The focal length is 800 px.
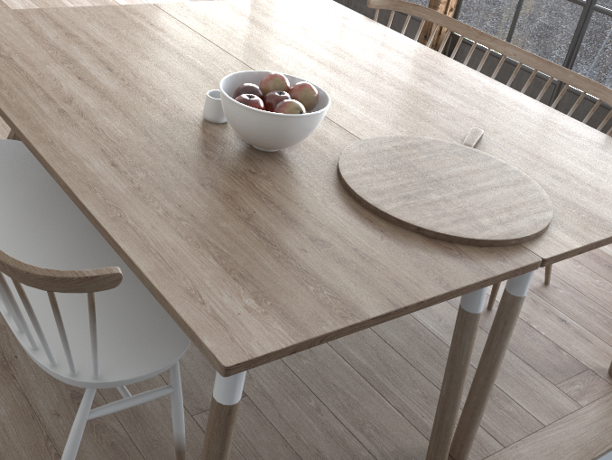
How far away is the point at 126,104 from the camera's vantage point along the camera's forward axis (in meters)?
2.36

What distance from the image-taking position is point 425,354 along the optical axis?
2.83 m

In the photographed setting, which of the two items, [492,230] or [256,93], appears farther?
[256,93]

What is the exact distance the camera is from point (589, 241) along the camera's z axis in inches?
84.0

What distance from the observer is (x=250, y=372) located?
2.57 metres

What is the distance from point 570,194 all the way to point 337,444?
99 centimetres

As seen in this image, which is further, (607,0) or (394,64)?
(607,0)

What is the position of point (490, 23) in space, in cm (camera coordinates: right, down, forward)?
(106, -119, 468)

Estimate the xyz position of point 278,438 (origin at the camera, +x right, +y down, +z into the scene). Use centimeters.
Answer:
(-8, 61, 235)

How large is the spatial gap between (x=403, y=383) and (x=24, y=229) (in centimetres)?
131

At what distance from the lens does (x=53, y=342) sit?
6.05 ft

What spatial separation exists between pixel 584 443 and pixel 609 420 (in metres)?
0.18

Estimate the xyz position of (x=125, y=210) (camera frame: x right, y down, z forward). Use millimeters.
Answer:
(-425, -47, 1848)

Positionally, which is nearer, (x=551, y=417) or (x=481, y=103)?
(x=551, y=417)

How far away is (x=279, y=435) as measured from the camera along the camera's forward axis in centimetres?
237

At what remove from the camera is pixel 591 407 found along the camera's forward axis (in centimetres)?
276

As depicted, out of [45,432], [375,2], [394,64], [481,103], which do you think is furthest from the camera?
[375,2]

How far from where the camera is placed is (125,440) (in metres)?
2.23

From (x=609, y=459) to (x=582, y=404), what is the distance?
0.62 ft

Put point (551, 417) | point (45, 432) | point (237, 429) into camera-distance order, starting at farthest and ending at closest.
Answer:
1. point (551, 417)
2. point (237, 429)
3. point (45, 432)

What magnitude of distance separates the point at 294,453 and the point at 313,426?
13cm

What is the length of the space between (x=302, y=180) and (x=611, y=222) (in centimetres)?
86

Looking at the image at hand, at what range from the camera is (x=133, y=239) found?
1.75 m
